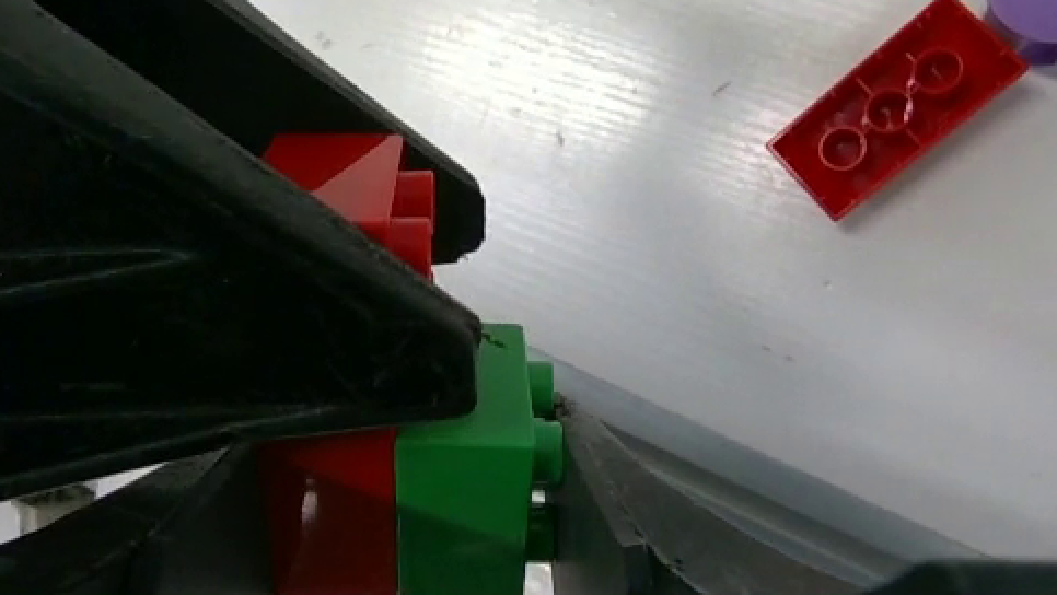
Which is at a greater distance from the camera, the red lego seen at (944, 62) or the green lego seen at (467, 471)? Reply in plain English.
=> Of the red lego seen at (944, 62) and the green lego seen at (467, 471), the more remote from the camera is the red lego.
